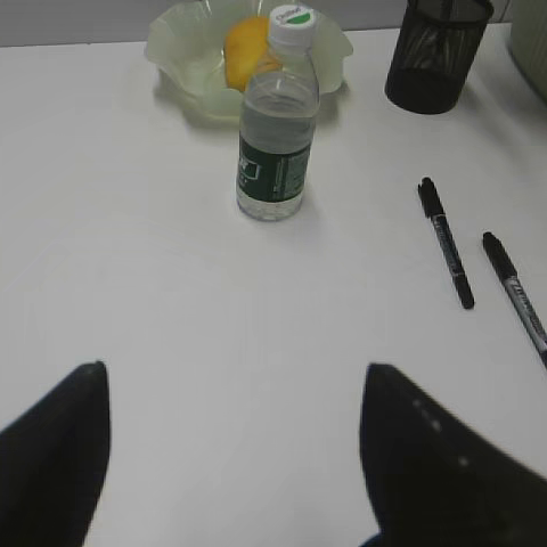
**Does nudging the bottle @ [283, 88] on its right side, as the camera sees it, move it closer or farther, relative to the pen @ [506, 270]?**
Farther

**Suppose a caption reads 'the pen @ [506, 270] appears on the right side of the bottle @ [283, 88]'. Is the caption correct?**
Yes

